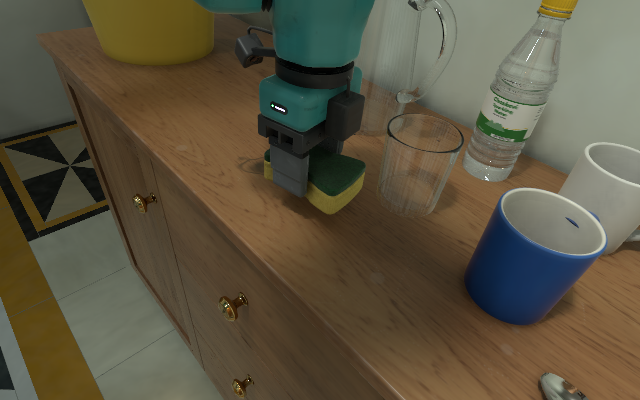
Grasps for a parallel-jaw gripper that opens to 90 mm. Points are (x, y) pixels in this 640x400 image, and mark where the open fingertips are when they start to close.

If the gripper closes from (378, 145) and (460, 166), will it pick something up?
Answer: Yes

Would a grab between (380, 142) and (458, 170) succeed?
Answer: Yes

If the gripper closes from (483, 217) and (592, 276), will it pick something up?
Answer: Yes

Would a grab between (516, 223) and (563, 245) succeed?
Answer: No

